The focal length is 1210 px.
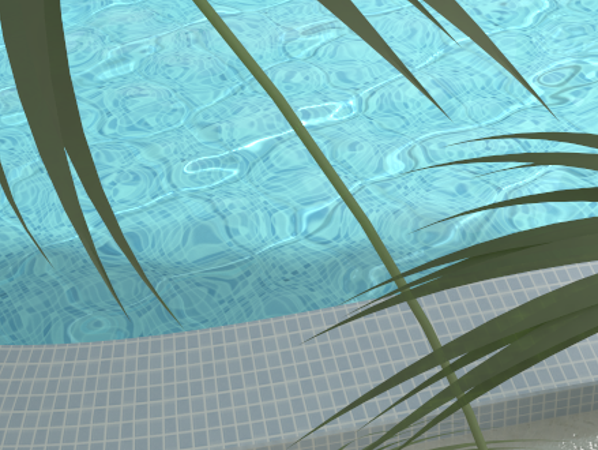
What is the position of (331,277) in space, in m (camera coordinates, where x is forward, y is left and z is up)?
(3.17, -0.08, -0.14)

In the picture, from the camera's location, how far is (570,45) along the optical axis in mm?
3956

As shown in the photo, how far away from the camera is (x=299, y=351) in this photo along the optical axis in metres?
2.49

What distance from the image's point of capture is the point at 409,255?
3.21 metres

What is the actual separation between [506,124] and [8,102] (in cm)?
162

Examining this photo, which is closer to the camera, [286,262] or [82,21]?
[286,262]

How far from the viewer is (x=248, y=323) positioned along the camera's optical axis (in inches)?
101

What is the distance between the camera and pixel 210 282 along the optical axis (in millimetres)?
3195

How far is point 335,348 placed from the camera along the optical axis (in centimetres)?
248

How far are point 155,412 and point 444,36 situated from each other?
2111 mm

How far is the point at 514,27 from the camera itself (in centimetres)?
408

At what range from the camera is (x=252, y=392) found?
2405mm

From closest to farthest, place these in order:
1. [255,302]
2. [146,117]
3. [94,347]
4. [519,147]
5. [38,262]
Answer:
[94,347], [255,302], [38,262], [519,147], [146,117]

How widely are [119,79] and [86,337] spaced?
1.25 m

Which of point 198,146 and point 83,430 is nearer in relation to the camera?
point 83,430

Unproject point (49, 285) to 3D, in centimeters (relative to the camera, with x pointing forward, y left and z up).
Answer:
(324, 68, -16)

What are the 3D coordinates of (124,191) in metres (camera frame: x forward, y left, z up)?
(3.55, 0.52, 0.10)

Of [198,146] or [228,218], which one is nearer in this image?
[228,218]

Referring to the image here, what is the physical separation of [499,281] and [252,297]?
2.52 feet

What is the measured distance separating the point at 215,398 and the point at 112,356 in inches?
10.5

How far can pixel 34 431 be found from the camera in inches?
93.3

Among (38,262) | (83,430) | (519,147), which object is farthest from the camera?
(519,147)

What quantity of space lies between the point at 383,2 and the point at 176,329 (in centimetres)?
172
